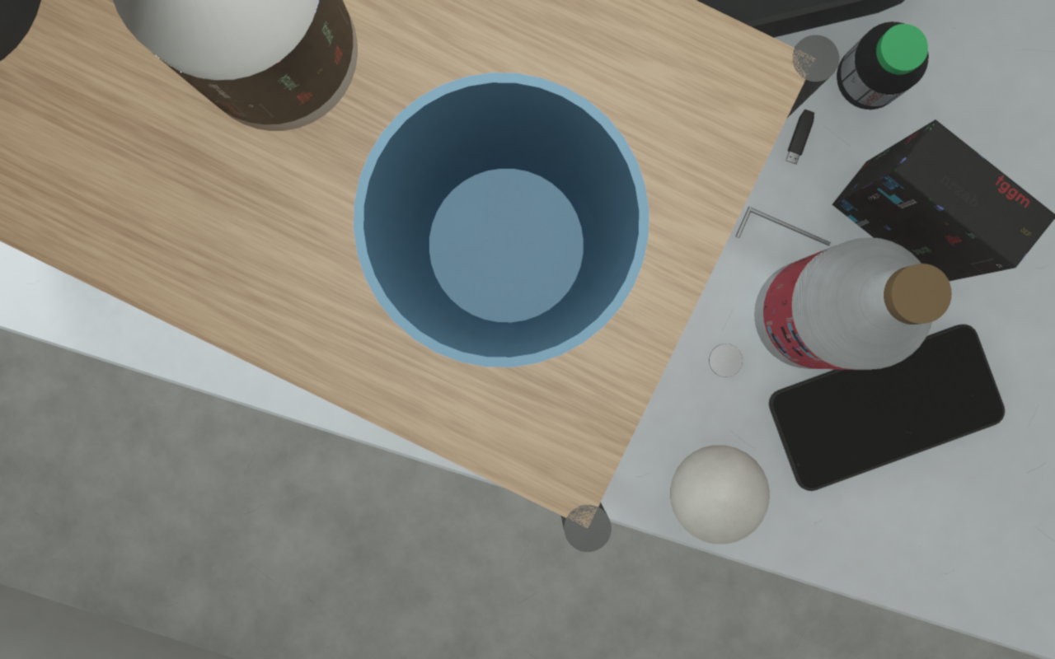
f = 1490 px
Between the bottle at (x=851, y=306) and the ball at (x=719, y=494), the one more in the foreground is the bottle.
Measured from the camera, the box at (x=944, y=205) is eighty-six centimetres away.
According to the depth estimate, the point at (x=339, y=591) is one hundred seventy-six centimetres from the camera.
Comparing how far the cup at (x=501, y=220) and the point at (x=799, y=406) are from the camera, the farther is the point at (x=799, y=406).
